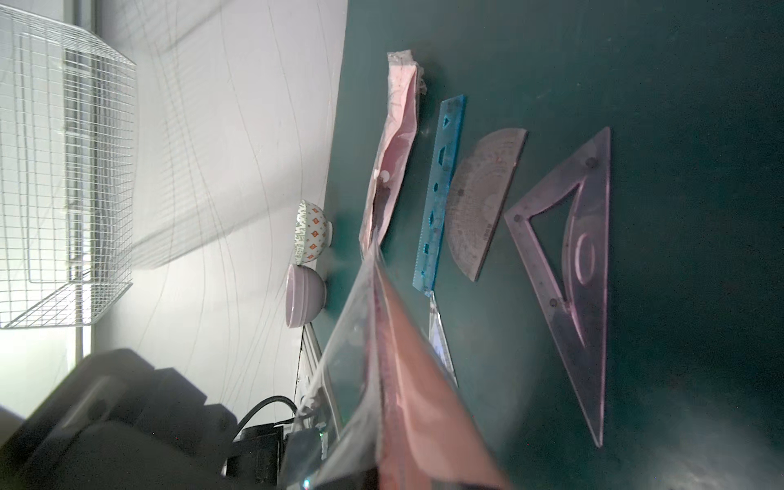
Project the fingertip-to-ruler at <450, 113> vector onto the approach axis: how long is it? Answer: 19.3 cm.
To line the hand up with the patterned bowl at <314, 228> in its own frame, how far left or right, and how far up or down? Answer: 15.4 cm left / 11.8 cm down.
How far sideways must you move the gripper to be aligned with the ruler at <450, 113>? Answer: 4.4 cm right.
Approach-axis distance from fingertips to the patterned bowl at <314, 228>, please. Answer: 39.3 cm.
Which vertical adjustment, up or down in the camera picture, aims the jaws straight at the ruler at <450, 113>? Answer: Up.
